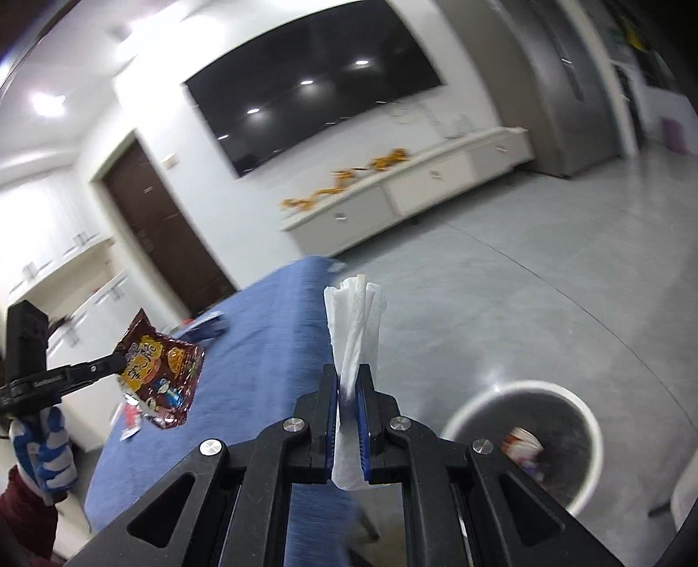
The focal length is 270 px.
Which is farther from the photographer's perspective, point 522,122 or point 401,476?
point 522,122

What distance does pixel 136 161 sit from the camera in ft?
5.698

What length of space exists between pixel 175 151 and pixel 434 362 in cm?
199.9

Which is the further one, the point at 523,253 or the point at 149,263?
the point at 149,263

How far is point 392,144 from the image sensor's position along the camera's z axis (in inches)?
61.63

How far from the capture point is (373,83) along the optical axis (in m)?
1.279

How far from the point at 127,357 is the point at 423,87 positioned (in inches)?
79.28

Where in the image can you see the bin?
[588,436]

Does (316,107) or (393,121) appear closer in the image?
(316,107)

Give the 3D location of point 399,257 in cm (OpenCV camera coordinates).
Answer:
(29.8, -25.3, 144.2)

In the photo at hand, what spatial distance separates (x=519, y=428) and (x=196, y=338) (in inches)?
25.02

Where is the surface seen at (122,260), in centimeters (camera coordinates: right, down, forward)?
(-225.0, -44.2, 198.5)

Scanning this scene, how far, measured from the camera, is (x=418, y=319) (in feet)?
3.275

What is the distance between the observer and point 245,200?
1627mm

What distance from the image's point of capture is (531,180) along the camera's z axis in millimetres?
1423

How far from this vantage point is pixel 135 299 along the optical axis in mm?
2034

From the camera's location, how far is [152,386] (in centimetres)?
20.4

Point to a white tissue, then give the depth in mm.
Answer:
(356, 314), 111 mm

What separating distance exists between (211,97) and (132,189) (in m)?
1.479
